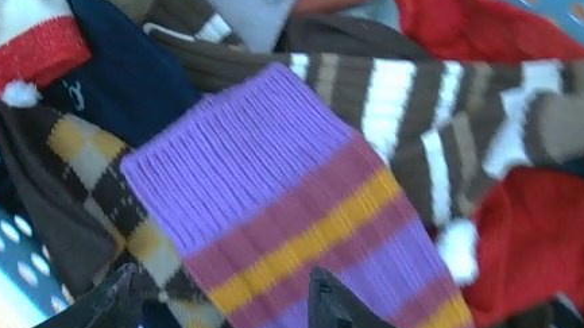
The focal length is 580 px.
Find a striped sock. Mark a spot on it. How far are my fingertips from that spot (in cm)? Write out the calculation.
Where the fingertips would meet: at (226, 281), depth ≈ 14.9 cm
Striped sock: at (269, 190), depth ≈ 19.9 cm
Ahead = object depth - fingertip depth = 19.9 - 14.9 = 5.0 cm
Right of the fingertips ≈ 1.3 cm
Down from the fingertips ≈ -2.4 cm
Straight-line distance = √(ahead² + right² + down²) = √(5.0² + 1.3² + (-2.4)²) = 5.7 cm
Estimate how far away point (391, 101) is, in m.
0.23
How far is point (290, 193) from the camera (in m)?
0.20
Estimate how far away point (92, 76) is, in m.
0.22
